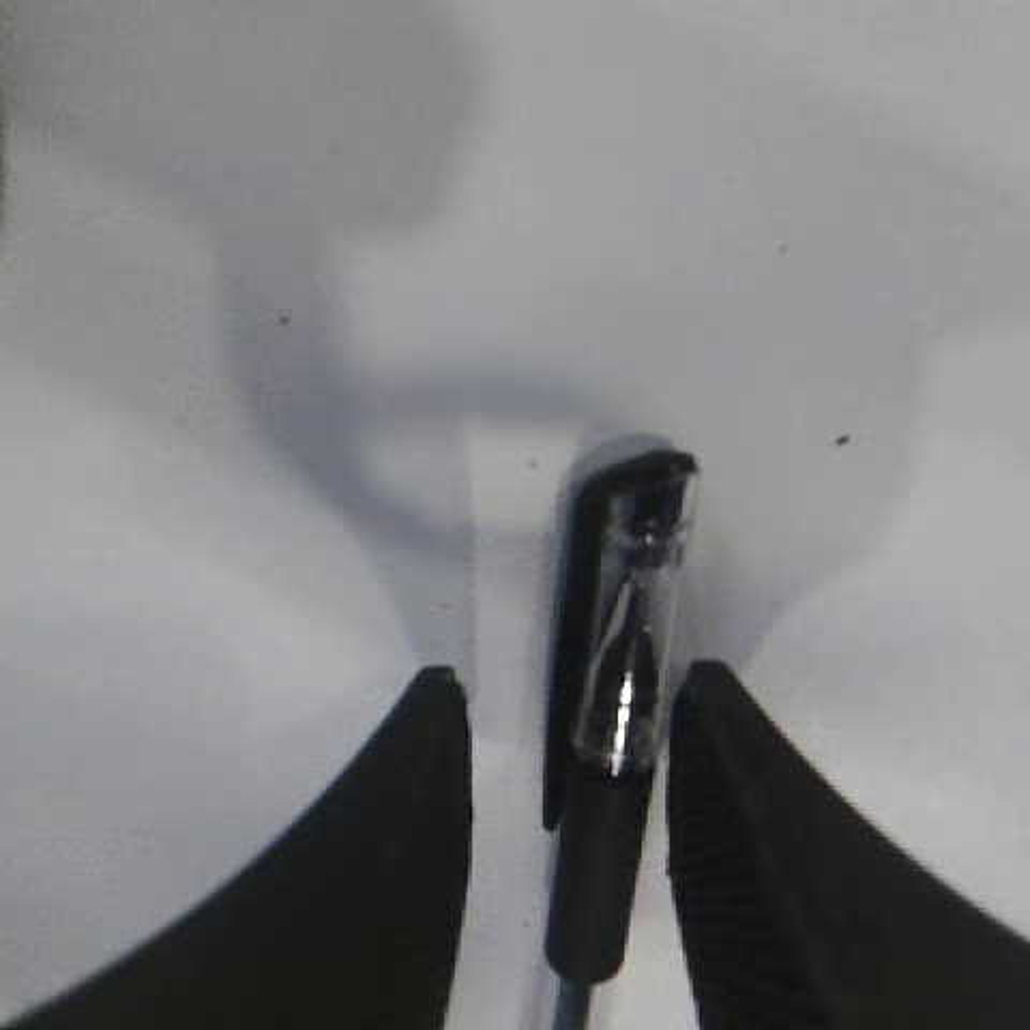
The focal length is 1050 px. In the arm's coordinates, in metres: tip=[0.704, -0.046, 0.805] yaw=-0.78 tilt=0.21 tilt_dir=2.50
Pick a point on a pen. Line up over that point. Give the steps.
Pen: pixel (623, 687)
Spot straight below the gripper: (561, 694)
Error right in the picture ≈ 0.007 m
Error up in the picture ≈ 0.003 m
Picture right, in the arm's axes = (cos(yaw), sin(yaw)) = (cos(-0.78), sin(-0.78)) = (0.711, -0.703)
Picture up, in the arm's axes = (-sin(yaw), cos(yaw)) = (0.703, 0.711)
Move = error right * picture right + error up * picture up = 0.007 * (0.711, -0.703) + 0.003 * (0.703, 0.711) = (0.007, -0.003) m
Goal = tip + move = (0.704, -0.046) + (0.007, -0.003) = (0.711, -0.049) m
Length of the move = sqrt(0.007^2 + (-0.003)^2) = 0.008 m
Already lined up (within 0.02 m)? 0.008 < 0.02, so yes
